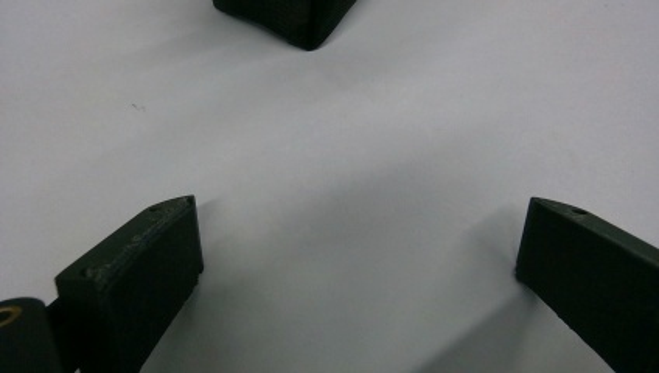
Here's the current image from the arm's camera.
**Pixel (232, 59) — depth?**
14.3 centimeters

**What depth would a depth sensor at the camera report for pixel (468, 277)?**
10.2 centimeters

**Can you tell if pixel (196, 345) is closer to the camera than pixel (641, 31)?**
yes

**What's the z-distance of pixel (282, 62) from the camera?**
14.1 centimeters

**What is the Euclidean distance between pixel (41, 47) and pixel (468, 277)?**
19.8 centimeters

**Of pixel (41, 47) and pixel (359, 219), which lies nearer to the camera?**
pixel (359, 219)

